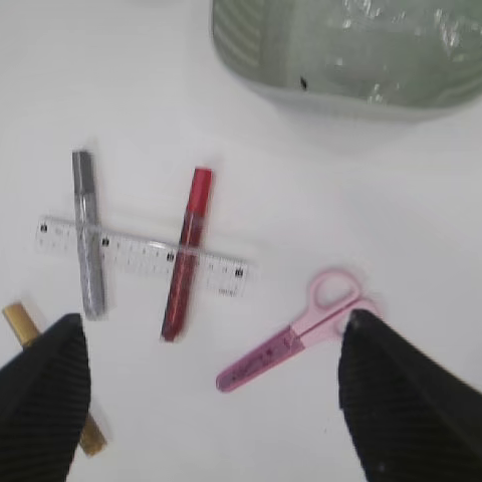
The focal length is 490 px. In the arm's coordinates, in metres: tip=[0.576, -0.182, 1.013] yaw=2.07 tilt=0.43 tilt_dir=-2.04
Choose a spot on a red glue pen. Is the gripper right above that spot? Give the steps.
Red glue pen: pixel (201, 183)
Spot straight below the gripper: (287, 236)
Error right in the image ≈ -0.060 m
Error up in the image ≈ 0.037 m
Image right, in the arm's axes = (cos(yaw), sin(yaw)) = (cos(2.07), sin(2.07)) = (-0.479, 0.878)
Image up, in the arm's axes = (-sin(yaw), cos(yaw)) = (-0.878, -0.479)
Move = error right × image right + error up × image up = -0.060 × (-0.479, 0.878) + 0.037 × (-0.878, -0.479) = (-0.004, -0.070) m
Goal = tip + move = (0.576, -0.182) + (-0.004, -0.070) = (0.572, -0.252) m
Distance to move = √((-0.004)² + (-0.070)²) = 0.070 m
Lined up (within 0.02 m)? 0.070 ≥ 0.02, so no
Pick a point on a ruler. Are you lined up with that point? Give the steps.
Ruler: pixel (139, 255)
Spot straight below the gripper: (287, 236)
Error right in the image ≈ -0.103 m
Error up in the image ≈ -0.014 m
Image right, in the arm's axes = (cos(yaw), sin(yaw)) = (cos(2.07), sin(2.07)) = (-0.479, 0.878)
Image up, in the arm's axes = (-sin(yaw), cos(yaw)) = (-0.878, -0.479)
Move = error right × image right + error up × image up = -0.103 × (-0.479, 0.878) + (-0.014) × (-0.878, -0.479) = (0.062, -0.084) m
Goal = tip + move = (0.576, -0.182) + (0.062, -0.084) = (0.638, -0.266) m
Distance to move = √(0.062² + (-0.084)²) = 0.104 m
Lined up (within 0.02 m)? 0.104 ≥ 0.02, so no
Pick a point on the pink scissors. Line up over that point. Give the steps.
Pink scissors: pixel (324, 320)
Spot straight below the gripper: (287, 236)
Error right in the image ≈ 0.025 m
Error up in the image ≈ -0.056 m
Image right, in the arm's axes = (cos(yaw), sin(yaw)) = (cos(2.07), sin(2.07)) = (-0.479, 0.878)
Image up, in the arm's axes = (-sin(yaw), cos(yaw)) = (-0.878, -0.479)
Move = error right × image right + error up × image up = 0.025 × (-0.479, 0.878) + (-0.056) × (-0.878, -0.479) = (0.037, 0.049) m
Goal = tip + move = (0.576, -0.182) + (0.037, 0.049) = (0.613, -0.133) m
Distance to move = √(0.037² + 0.049²) = 0.061 m
Lined up already (within 0.02 m)? 0.061 ≥ 0.02, so no
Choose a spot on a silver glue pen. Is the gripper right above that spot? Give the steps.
Silver glue pen: pixel (91, 281)
Spot straight below the gripper: (287, 236)
Error right in the image ≈ -0.141 m
Error up in the image ≈ -0.035 m
Image right, in the arm's axes = (cos(yaw), sin(yaw)) = (cos(2.07), sin(2.07)) = (-0.479, 0.878)
Image up, in the arm's axes = (-sin(yaw), cos(yaw)) = (-0.878, -0.479)
Move = error right × image right + error up × image up = -0.141 × (-0.479, 0.878) + (-0.035) × (-0.878, -0.479) = (0.098, -0.107) m
Goal = tip + move = (0.576, -0.182) + (0.098, -0.107) = (0.674, -0.289) m
Distance to move = √(0.098² + (-0.107)²) = 0.145 m
Lined up (within 0.02 m)? 0.145 ≥ 0.02, so no
